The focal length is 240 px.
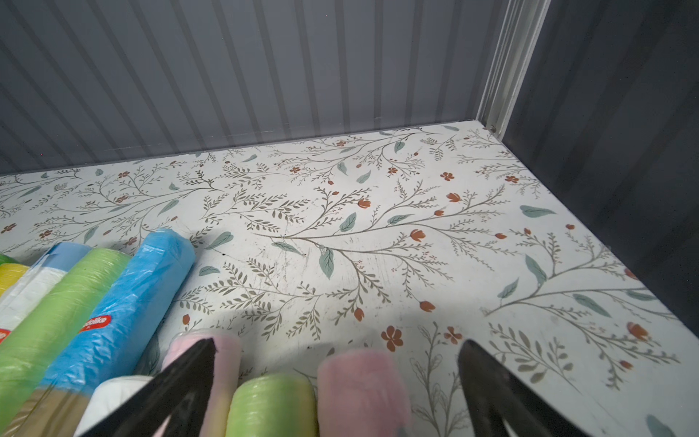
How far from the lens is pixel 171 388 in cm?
7.1

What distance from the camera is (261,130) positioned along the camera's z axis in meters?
0.448

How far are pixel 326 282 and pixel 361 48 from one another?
0.329 m

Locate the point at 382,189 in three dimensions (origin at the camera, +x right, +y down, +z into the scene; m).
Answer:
(0.057, -0.030, 0.319)

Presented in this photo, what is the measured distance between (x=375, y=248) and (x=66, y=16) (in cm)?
52.4

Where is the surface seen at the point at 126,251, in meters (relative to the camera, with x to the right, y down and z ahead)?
(-0.245, 0.040, 0.283)

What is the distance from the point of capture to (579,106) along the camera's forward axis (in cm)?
30.4

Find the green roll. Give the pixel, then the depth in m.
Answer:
(272, 404), 0.133 m

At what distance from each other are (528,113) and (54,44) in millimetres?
729

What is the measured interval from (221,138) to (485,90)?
47.2 cm

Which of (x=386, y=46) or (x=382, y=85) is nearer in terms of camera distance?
(x=386, y=46)

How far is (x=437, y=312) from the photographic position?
0.664 feet

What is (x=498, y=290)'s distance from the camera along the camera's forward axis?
21.0 centimetres

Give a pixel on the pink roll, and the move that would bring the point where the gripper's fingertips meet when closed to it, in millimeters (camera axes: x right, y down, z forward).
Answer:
(363, 390), offset (13, 36, 35)

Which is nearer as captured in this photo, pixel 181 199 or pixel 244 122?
pixel 181 199

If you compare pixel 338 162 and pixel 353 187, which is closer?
pixel 353 187

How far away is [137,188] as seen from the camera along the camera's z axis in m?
0.375

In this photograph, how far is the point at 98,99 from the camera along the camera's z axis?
416mm

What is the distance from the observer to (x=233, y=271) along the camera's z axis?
0.250 metres
